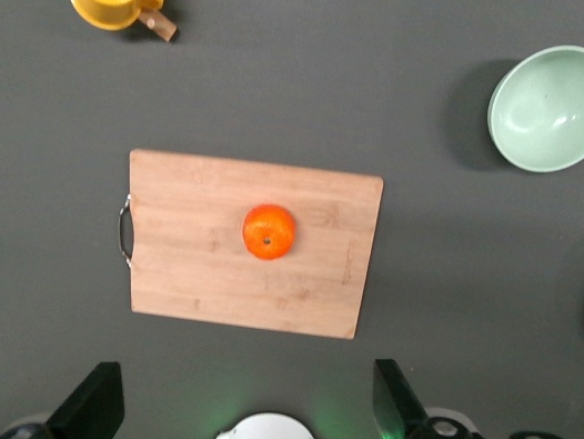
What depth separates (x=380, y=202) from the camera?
0.576 meters

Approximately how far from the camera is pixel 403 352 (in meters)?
0.643

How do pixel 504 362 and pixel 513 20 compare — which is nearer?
pixel 513 20

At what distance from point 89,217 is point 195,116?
0.212m

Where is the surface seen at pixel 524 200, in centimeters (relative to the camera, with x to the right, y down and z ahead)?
(30.4, -2.4, 57.1)

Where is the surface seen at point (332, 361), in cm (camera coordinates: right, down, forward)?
(6.1, 21.6, 65.1)

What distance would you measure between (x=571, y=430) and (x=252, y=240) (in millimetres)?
590

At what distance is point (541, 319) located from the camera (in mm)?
622

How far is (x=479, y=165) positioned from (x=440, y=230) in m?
0.097

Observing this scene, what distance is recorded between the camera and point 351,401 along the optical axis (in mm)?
672

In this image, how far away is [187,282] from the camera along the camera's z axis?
0.609m

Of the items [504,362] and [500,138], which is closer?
[500,138]

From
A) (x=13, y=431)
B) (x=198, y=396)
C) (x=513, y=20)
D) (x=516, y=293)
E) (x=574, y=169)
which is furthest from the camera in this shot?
(x=198, y=396)

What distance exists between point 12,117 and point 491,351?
0.746 meters

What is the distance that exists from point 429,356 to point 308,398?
0.647ft

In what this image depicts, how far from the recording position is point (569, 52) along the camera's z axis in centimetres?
47.9

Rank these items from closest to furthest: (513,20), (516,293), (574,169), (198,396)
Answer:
(513,20)
(574,169)
(516,293)
(198,396)

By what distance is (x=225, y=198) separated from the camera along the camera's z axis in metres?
0.569

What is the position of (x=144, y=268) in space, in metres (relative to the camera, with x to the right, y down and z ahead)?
(-0.210, 0.070, 0.604)

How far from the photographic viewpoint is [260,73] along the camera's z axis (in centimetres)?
53.3

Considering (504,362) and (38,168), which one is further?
(504,362)

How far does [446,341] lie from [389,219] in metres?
0.211

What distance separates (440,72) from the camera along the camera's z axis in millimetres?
527
